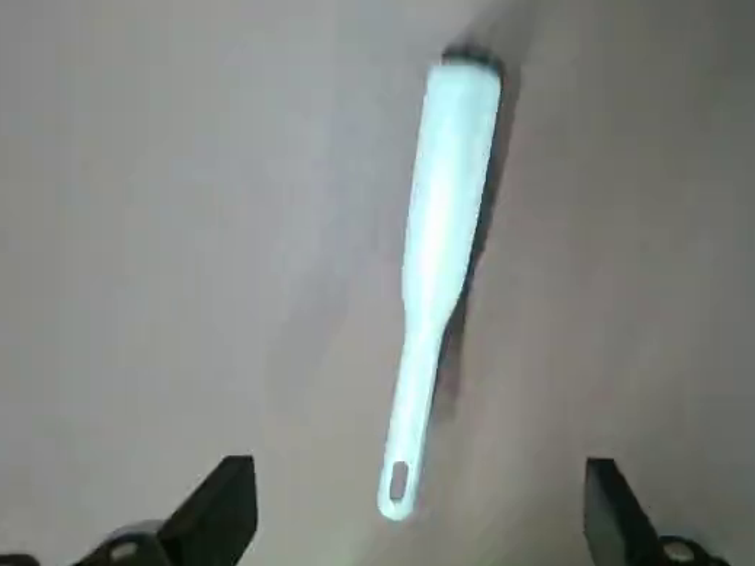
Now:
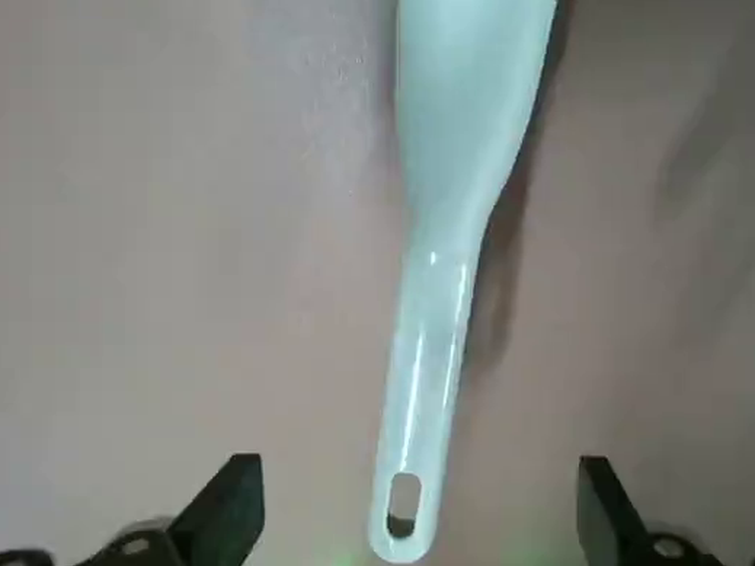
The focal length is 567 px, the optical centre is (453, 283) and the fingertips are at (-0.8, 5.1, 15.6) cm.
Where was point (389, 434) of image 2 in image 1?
[393, 431]
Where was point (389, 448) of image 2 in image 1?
[392, 442]
